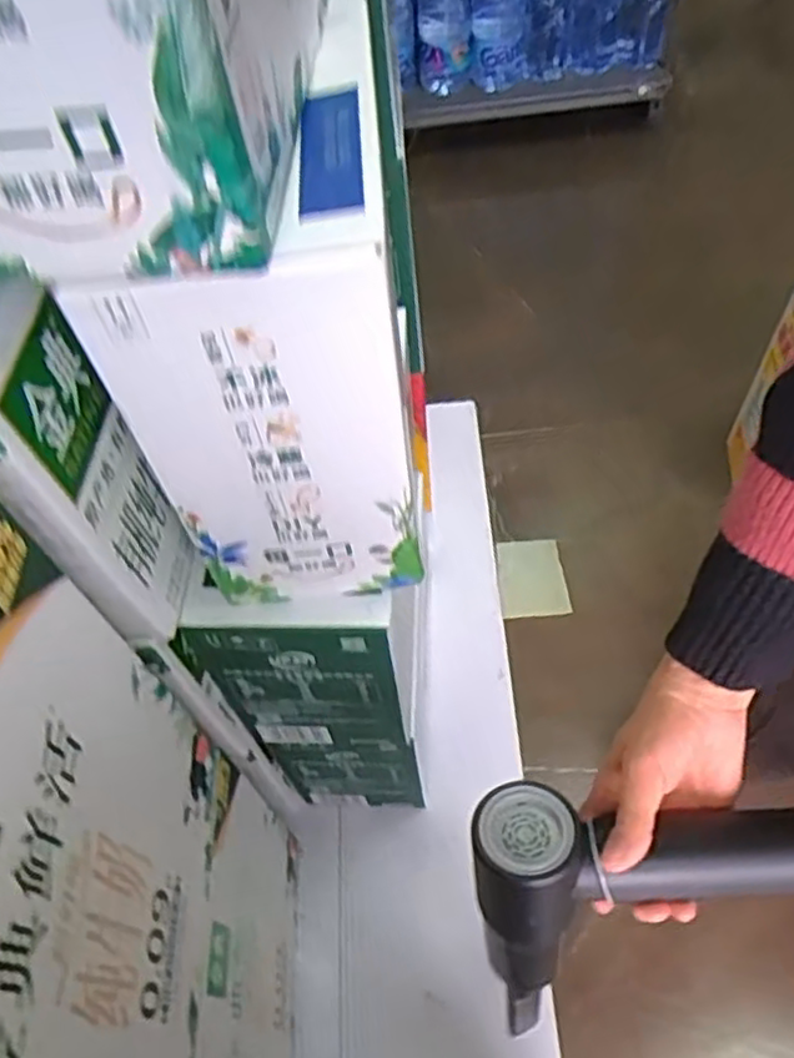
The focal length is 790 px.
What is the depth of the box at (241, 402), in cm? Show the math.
Opposite edges: (221, 273), (278, 600)
Actual span ≈ 17.0 cm
Span in the image = √((278 − 221)² + (600 − 273)²) = 332 px
Distance from the camera = focal length × actual span / span in the image = 790 × 17.0 / 332 = 40.5 cm
